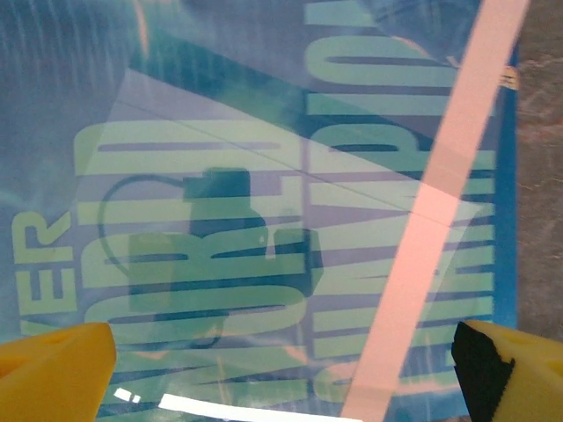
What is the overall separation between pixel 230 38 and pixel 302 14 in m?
0.037

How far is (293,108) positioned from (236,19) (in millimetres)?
49

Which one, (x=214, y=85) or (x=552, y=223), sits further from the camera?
(x=552, y=223)

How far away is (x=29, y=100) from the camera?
0.493ft

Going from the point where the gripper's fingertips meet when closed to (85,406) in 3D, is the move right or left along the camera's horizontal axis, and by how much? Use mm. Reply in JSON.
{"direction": "left", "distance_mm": 48}

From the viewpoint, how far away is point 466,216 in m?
0.188

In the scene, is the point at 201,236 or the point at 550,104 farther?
the point at 550,104

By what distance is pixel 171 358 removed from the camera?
0.548ft

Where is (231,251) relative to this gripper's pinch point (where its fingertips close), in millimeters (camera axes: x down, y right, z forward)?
(-16, -23, 75)

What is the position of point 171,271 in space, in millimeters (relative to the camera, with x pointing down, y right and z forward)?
(28, -51, 165)

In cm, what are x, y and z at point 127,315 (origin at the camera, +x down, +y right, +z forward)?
(4.9, -7.1, 16.3)

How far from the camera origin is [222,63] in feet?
0.532

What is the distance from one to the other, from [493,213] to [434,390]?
105 millimetres

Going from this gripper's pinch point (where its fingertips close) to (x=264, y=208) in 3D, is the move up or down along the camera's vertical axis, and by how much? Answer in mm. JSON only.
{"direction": "up", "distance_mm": 36}

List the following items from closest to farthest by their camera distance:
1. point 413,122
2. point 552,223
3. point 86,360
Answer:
1. point 86,360
2. point 413,122
3. point 552,223

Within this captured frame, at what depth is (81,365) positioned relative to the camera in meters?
0.082

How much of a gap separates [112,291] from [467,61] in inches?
8.45

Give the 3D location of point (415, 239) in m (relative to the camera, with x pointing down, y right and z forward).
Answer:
(0.015, 0.074, 0.184)

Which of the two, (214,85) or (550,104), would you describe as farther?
(550,104)

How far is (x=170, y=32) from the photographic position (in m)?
0.158

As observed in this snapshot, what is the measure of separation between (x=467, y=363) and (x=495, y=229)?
0.432 feet

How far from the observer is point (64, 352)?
7.6 centimetres

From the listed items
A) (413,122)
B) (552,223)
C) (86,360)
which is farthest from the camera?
(552,223)

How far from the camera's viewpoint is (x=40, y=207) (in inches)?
6.04

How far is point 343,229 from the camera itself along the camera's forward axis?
0.582 ft

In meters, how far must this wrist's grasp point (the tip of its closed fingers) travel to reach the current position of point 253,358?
0.090

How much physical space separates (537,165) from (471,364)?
0.164 meters
